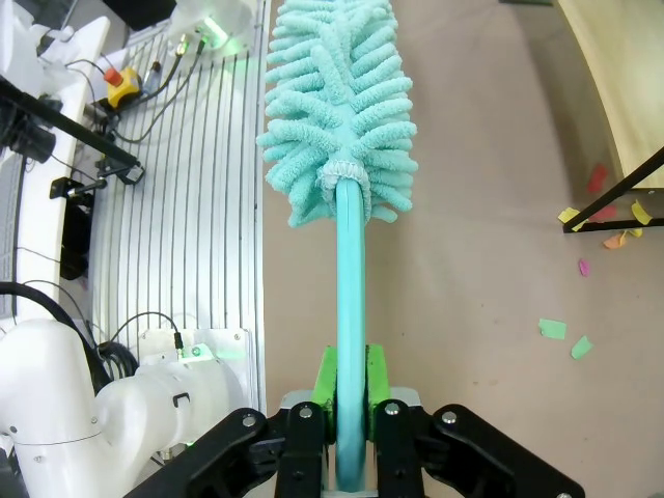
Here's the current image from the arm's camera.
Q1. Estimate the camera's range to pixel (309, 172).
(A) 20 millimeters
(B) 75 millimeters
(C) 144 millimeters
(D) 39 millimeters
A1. (C) 144 millimeters

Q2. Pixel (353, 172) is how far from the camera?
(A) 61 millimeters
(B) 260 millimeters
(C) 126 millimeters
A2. (C) 126 millimeters

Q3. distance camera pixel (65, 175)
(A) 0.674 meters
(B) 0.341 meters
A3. (A) 0.674 meters

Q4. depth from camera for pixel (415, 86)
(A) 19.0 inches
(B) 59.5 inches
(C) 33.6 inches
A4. (A) 19.0 inches

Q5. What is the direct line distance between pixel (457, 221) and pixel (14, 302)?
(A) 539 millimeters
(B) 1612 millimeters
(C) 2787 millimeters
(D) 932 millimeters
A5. (D) 932 millimeters

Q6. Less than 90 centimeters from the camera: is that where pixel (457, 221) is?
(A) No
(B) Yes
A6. (B) Yes

